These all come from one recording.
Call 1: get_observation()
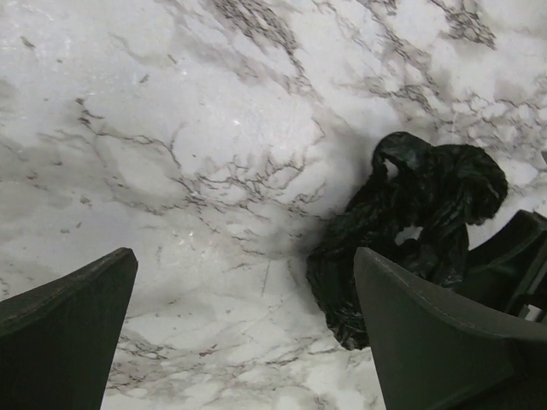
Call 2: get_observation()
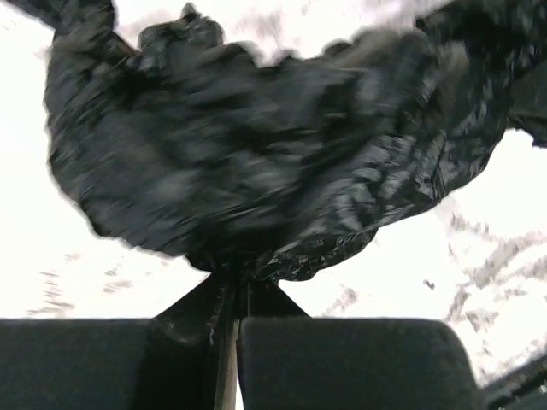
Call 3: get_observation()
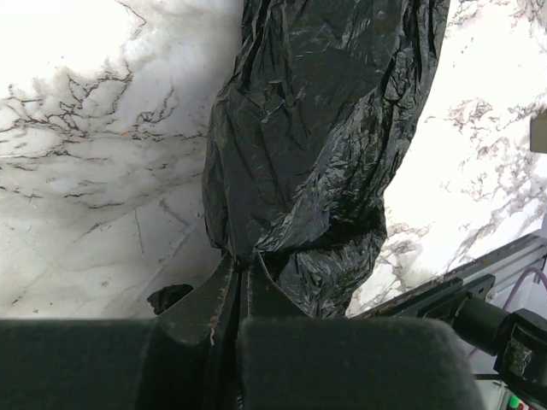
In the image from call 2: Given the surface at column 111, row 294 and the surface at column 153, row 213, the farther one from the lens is the surface at column 111, row 294.
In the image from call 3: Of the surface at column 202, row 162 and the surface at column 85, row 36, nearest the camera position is the surface at column 85, row 36.
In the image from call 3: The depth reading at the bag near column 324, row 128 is 0.169 m.
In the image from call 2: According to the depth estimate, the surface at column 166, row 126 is 0.110 m from the camera.
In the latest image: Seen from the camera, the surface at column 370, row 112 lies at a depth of 0.193 m.
